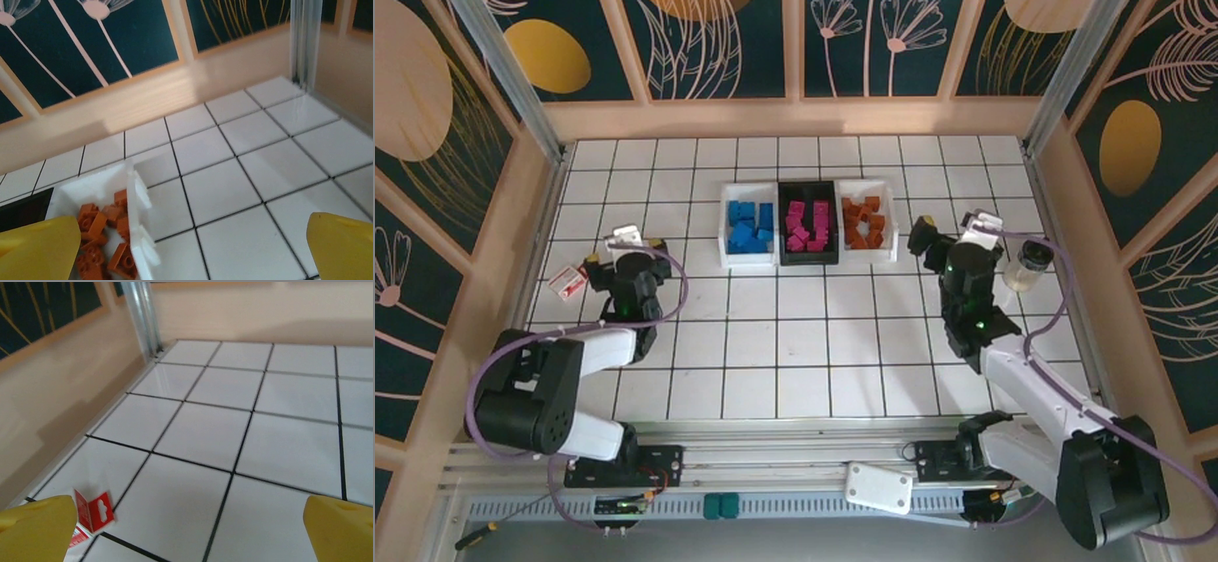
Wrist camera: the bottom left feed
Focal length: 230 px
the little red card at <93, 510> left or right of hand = left
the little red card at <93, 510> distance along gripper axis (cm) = 9.5
